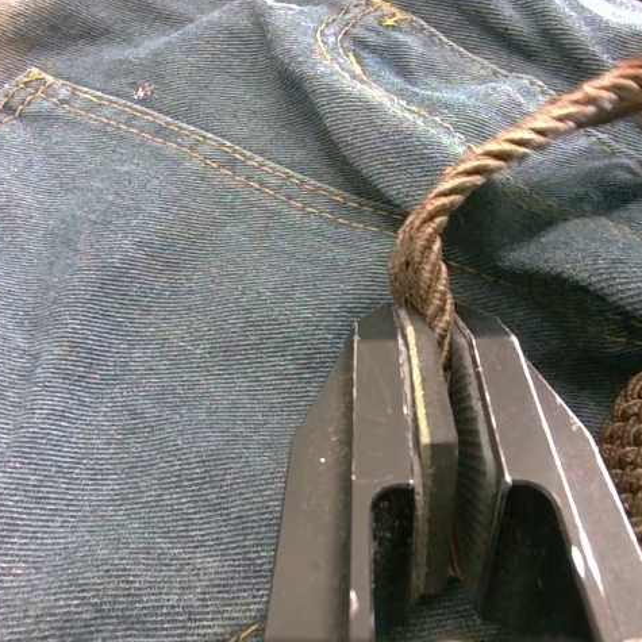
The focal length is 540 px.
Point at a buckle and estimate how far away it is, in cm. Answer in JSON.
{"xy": [415, 466], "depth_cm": 5.9}
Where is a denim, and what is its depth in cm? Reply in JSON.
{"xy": [175, 242], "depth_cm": 12.8}
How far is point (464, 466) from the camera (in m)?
0.07
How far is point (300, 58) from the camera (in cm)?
14.8
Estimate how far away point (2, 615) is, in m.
0.09
